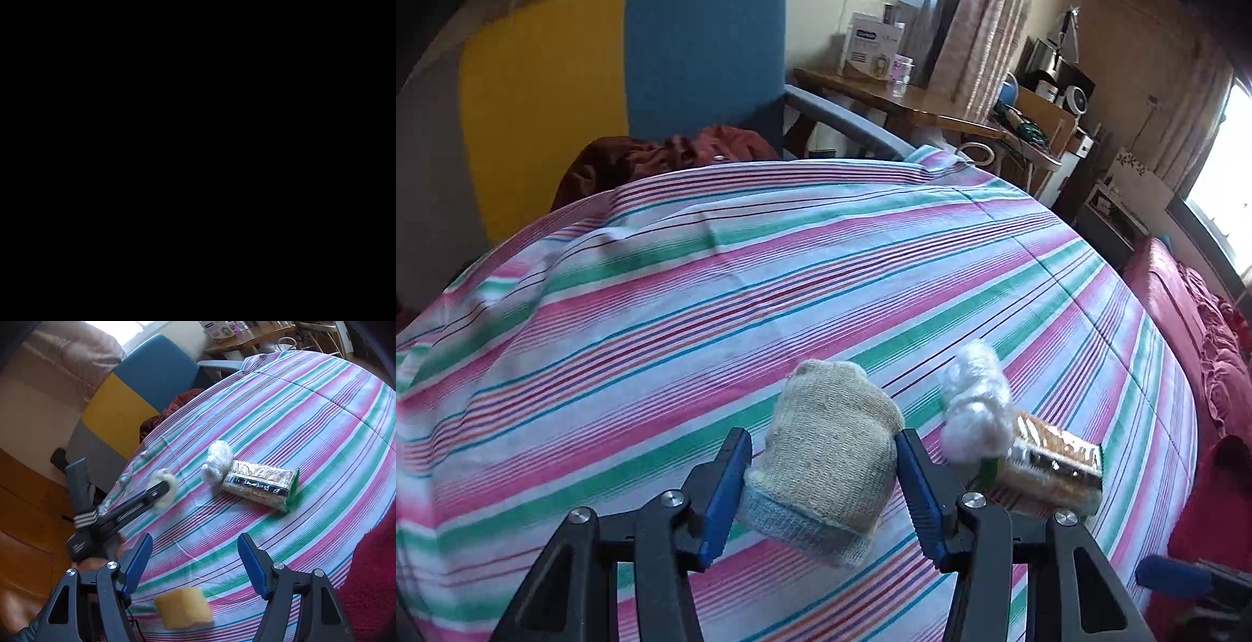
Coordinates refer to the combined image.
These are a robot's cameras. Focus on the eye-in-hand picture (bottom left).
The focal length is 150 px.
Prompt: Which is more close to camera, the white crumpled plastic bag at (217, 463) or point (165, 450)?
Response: Pretty sure it's the white crumpled plastic bag at (217, 463).

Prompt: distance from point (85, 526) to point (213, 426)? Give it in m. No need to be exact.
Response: I'd say 0.30 m.

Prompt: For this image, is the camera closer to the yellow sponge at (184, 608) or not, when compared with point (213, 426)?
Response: Yes.

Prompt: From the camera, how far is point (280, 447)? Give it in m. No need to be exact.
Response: The camera is 0.19 m from point (280, 447).

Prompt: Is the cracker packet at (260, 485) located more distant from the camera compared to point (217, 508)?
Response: No.

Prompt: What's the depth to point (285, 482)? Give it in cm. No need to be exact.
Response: Point (285, 482) sits about 15 cm away.

